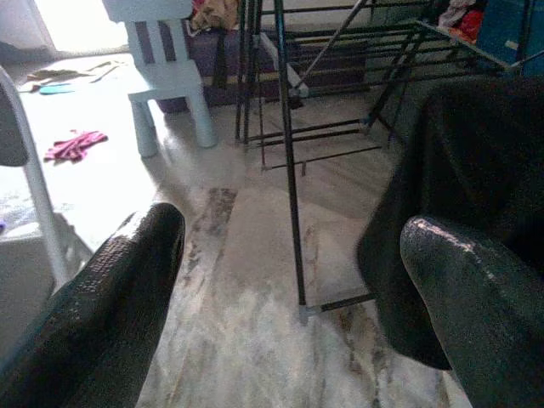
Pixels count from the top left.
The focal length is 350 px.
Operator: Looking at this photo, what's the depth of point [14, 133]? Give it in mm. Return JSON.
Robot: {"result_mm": 432}
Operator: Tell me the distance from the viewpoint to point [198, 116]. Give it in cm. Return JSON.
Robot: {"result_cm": 134.1}
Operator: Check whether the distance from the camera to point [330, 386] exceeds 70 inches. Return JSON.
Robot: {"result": false}
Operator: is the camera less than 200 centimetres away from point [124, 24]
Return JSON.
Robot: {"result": true}
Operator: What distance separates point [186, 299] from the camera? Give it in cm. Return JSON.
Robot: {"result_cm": 90.8}
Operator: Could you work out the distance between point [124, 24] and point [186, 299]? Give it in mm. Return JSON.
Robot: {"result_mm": 1050}
